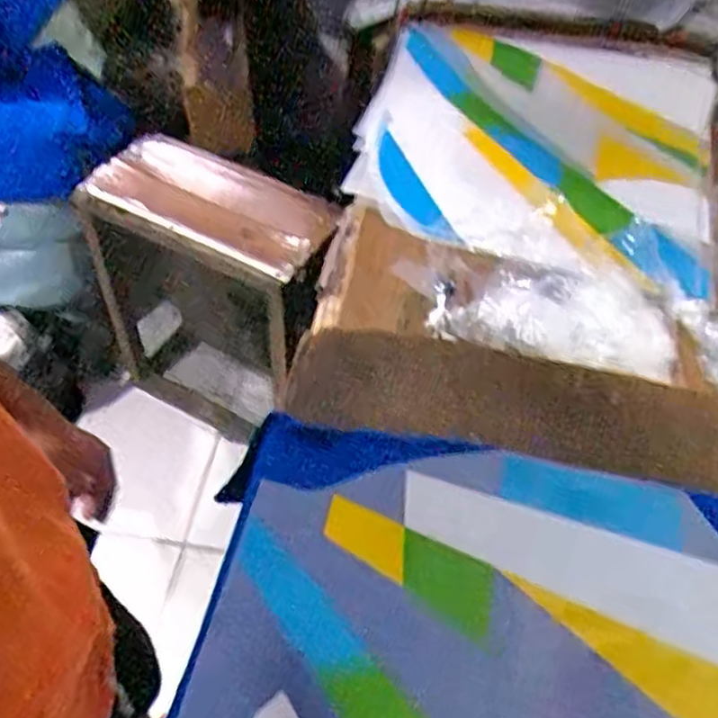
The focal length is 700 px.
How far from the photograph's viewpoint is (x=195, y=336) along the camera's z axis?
1.710 m

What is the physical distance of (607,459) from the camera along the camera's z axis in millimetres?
726

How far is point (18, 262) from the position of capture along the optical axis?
4.969ft

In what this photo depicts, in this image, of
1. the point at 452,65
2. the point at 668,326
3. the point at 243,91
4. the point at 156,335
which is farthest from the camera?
the point at 243,91

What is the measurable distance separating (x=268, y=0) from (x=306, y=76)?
20.4 cm

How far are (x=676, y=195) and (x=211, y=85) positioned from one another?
1340 millimetres

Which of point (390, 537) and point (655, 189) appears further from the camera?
point (655, 189)

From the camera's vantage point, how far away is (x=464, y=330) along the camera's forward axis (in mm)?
820

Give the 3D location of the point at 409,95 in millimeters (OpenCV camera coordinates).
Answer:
(83, -429, 1155)

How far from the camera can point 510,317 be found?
83.7 centimetres

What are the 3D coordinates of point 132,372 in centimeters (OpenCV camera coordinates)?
(-54.8, 3.2, 170.1)

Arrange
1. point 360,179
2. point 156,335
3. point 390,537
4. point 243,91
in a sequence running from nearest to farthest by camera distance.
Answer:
point 390,537 → point 360,179 → point 156,335 → point 243,91

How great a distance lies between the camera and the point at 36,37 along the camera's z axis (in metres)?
1.453

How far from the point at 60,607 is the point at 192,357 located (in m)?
1.378

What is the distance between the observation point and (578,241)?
0.904m

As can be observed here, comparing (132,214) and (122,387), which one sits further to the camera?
(122,387)

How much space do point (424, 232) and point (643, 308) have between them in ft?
0.963

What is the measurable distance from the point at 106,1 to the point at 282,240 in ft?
3.009

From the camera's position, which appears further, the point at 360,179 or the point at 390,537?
the point at 360,179

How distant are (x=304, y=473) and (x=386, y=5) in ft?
3.640

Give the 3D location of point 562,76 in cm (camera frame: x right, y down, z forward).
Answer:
(32.9, -45.5, 114.4)

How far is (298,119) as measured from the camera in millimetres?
1982

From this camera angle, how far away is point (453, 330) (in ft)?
2.698
